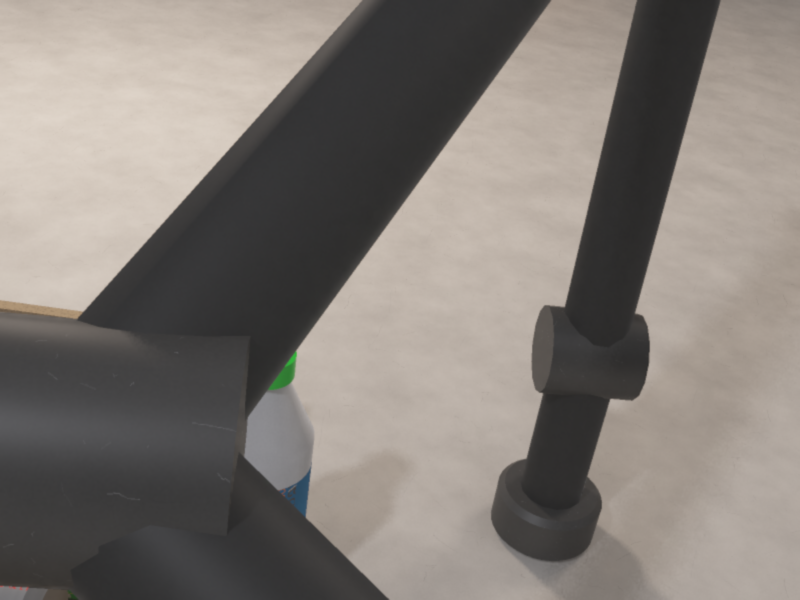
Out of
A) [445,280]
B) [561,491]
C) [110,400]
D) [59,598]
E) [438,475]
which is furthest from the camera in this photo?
[445,280]

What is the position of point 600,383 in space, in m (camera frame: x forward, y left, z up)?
(0.599, -0.117, -0.049)

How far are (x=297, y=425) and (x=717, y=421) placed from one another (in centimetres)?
42.4

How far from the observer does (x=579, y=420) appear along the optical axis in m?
0.62

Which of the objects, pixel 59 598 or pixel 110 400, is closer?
pixel 110 400

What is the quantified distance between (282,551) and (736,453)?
2.207 ft

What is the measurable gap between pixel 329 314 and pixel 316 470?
0.20m

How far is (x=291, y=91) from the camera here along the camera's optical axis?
0.791 ft

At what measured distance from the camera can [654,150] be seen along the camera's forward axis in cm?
53.6

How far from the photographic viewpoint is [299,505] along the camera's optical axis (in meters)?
0.56

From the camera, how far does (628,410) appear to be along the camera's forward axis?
2.696ft

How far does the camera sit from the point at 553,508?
0.66m

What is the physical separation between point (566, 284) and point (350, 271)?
0.77 meters

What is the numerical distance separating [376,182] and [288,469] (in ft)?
1.08

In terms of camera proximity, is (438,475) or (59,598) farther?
(438,475)

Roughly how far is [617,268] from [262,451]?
0.717 ft

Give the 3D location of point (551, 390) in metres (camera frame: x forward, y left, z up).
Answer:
(0.606, -0.090, -0.054)

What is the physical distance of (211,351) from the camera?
7.67 inches

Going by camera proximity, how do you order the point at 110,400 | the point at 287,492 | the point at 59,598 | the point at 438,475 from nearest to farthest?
the point at 110,400 → the point at 59,598 → the point at 287,492 → the point at 438,475

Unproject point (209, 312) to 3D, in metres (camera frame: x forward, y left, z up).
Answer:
(0.203, 0.038, -0.002)

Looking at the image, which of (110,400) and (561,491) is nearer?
(110,400)

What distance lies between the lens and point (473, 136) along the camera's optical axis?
4.184ft

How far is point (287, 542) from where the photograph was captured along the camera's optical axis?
0.19 metres
